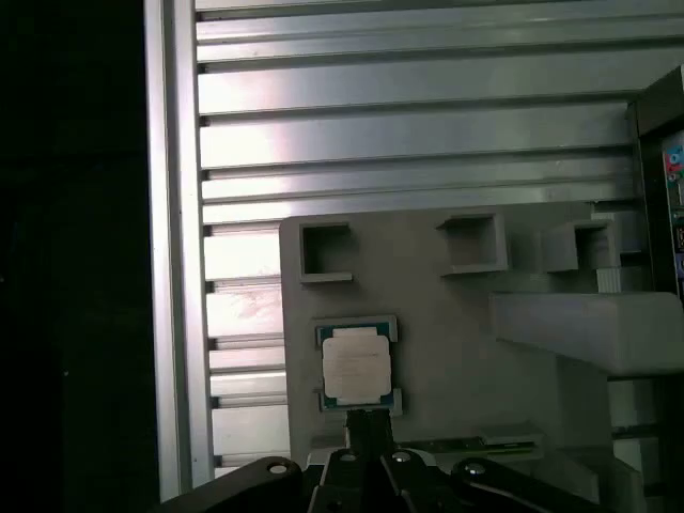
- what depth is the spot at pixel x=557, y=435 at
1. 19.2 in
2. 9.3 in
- 2
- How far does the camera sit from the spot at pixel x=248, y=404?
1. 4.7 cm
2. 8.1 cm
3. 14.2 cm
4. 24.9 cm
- 4
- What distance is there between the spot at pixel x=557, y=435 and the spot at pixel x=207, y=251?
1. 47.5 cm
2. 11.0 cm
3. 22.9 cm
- 3
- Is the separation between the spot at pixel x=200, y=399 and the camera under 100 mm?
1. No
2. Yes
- 1
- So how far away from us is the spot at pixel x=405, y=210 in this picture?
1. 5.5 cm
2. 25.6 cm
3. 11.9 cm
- 2
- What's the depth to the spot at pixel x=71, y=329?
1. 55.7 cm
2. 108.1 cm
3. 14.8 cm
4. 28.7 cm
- 2
